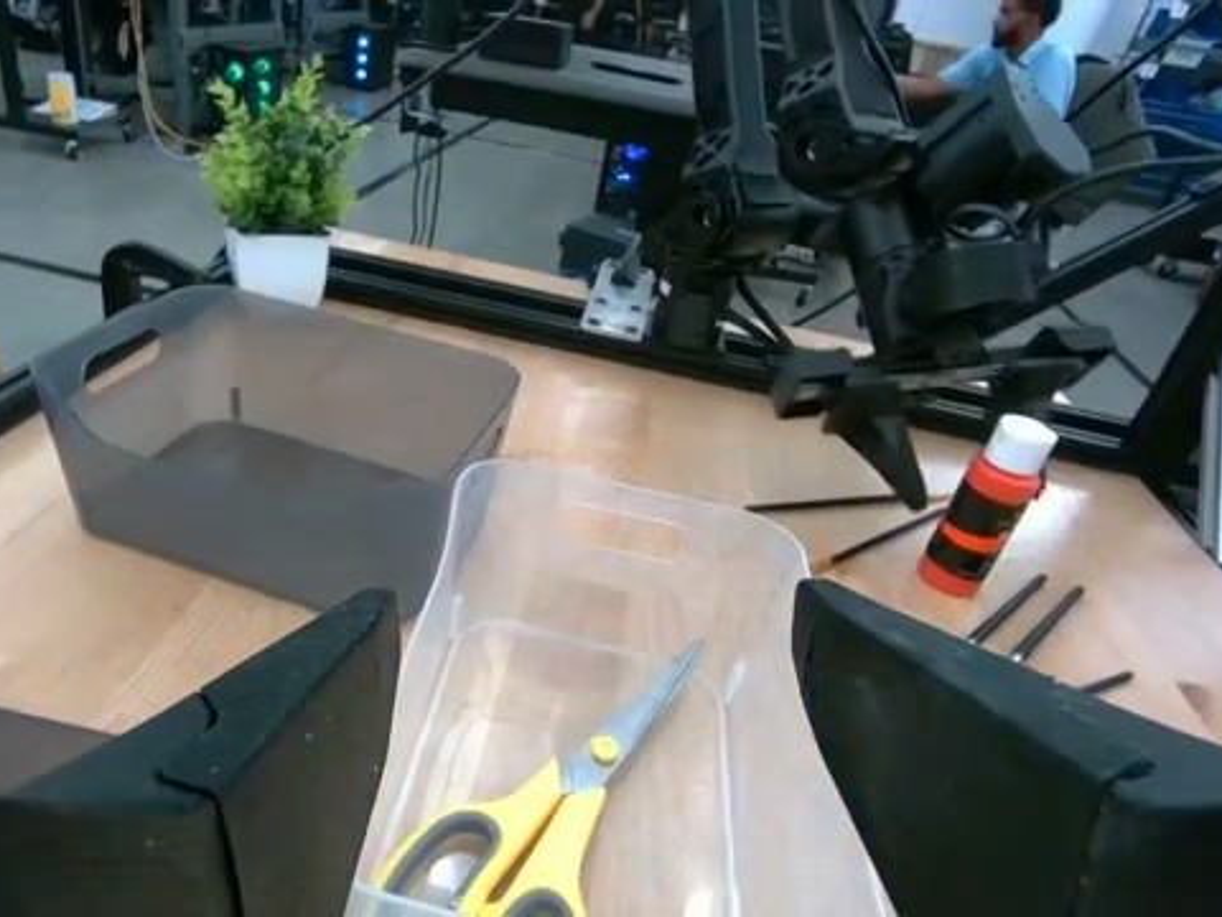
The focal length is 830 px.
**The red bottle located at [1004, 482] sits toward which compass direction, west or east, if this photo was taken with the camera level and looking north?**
east

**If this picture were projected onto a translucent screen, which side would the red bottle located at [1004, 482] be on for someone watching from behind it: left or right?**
left

